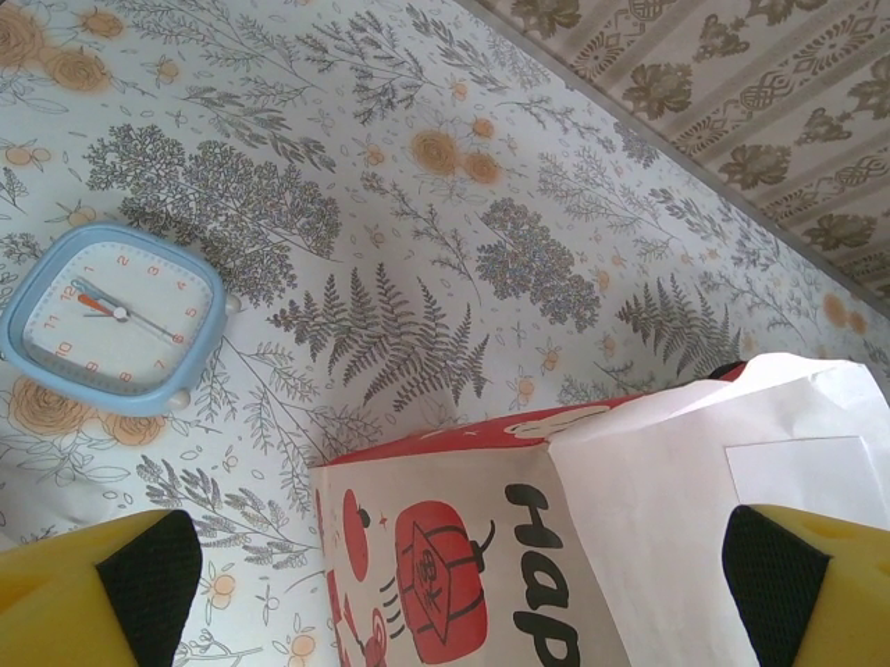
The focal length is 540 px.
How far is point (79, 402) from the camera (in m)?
0.293
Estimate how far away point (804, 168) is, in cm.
56.2
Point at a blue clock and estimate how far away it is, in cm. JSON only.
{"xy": [111, 334], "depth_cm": 27.8}
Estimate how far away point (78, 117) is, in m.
0.327
